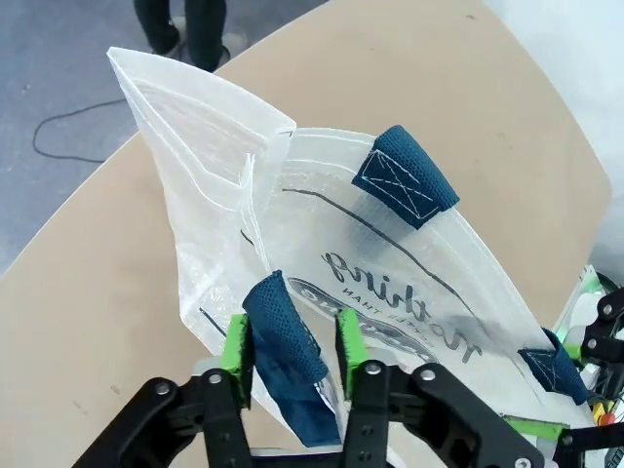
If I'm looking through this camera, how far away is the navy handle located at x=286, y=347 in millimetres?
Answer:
~138 mm
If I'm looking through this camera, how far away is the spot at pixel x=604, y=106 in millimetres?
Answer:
~807 mm
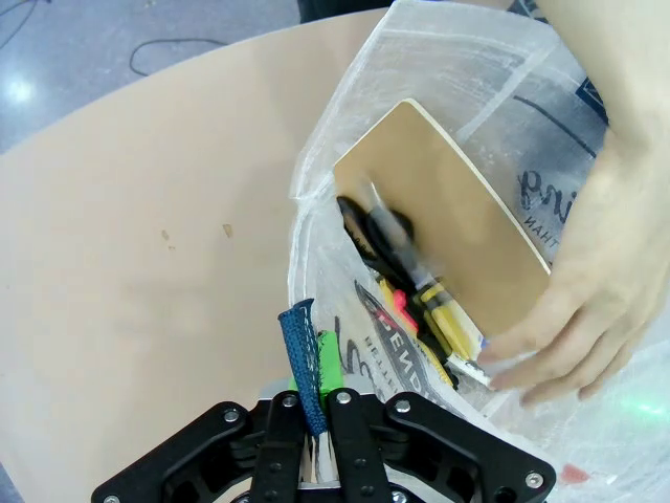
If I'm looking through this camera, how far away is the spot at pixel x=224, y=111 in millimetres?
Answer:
~342 mm
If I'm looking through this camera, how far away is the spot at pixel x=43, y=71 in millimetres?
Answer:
~1091 mm
